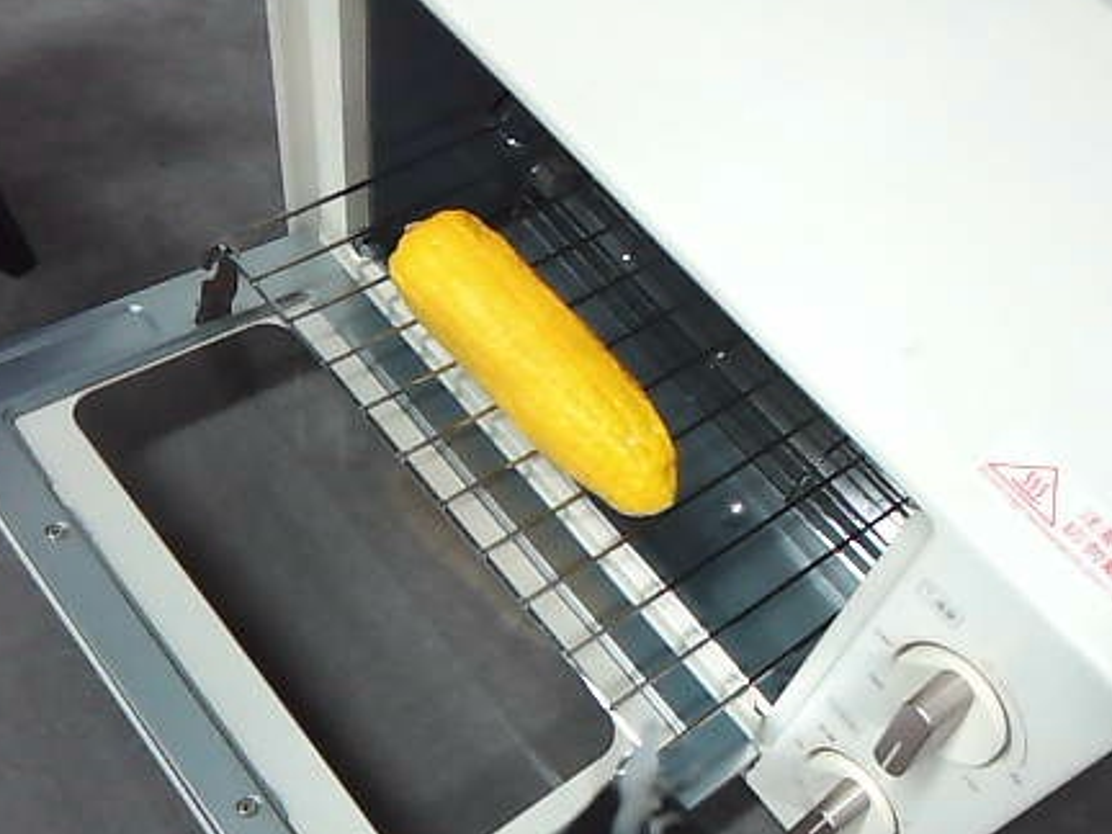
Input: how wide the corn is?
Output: 42 millimeters
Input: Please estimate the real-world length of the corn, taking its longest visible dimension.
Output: 131 millimeters
